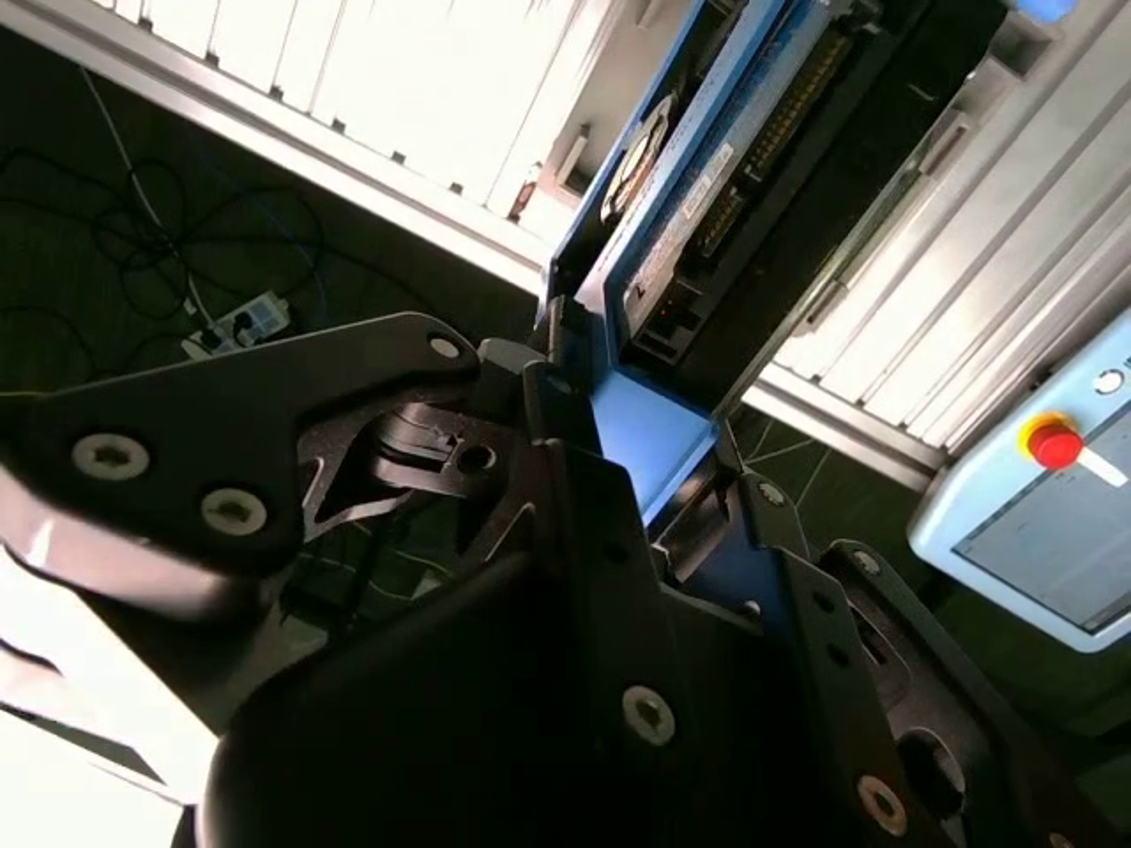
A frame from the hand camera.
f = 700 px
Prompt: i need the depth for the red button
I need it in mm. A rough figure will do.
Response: 450 mm

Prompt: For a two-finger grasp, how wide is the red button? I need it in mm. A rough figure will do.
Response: 30 mm

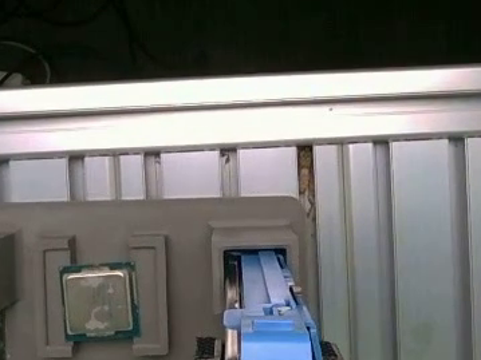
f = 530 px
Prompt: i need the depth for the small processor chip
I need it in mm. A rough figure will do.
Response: 258 mm

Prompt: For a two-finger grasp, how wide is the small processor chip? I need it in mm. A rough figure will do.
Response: 35 mm

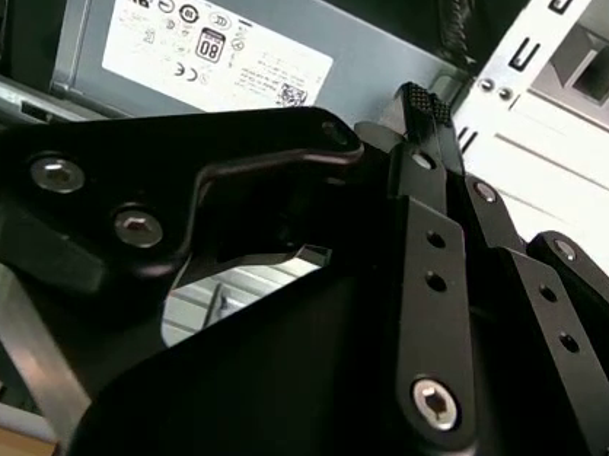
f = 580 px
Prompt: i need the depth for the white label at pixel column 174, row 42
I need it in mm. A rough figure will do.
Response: 208 mm

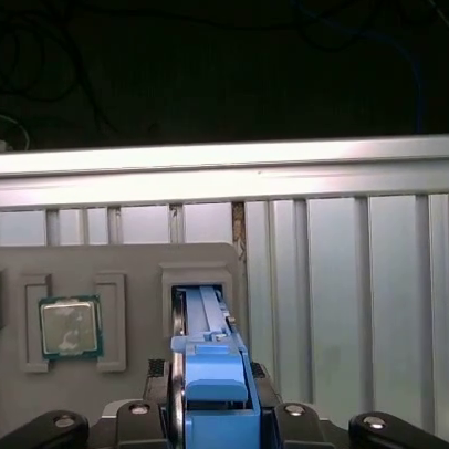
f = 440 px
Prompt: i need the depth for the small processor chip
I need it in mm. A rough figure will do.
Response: 262 mm

